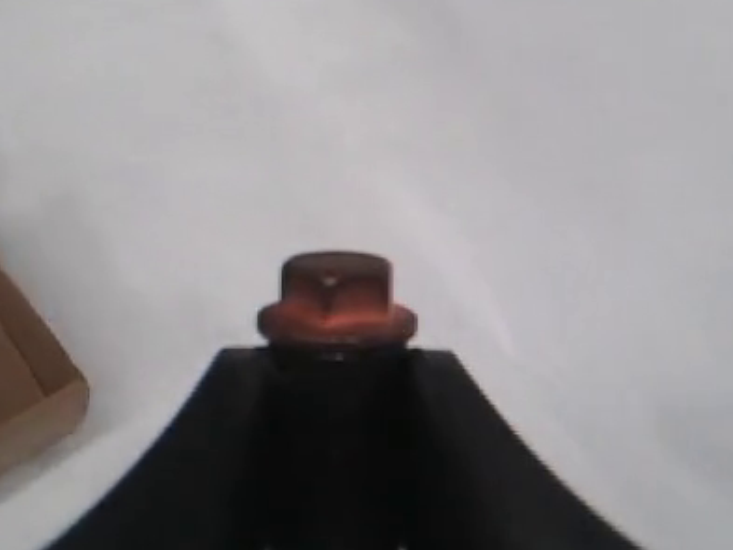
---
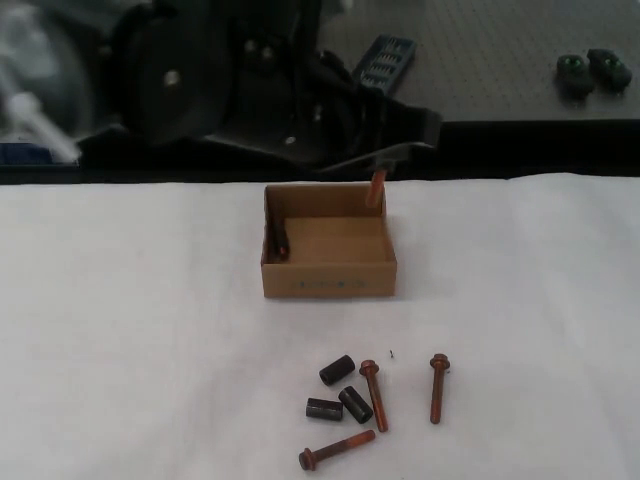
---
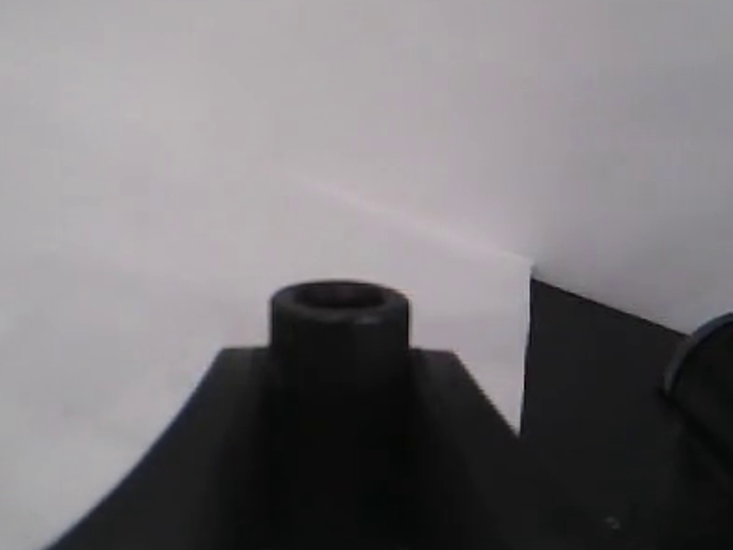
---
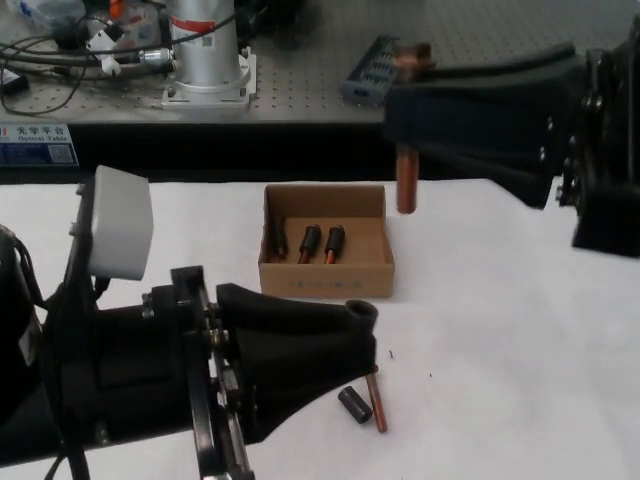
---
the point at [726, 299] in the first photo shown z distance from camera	507 millimetres
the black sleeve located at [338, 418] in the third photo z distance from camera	108 millimetres
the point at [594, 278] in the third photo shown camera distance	752 millimetres
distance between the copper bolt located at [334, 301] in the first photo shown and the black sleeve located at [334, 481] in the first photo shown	20 millimetres
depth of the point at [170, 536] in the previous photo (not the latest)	77 millimetres
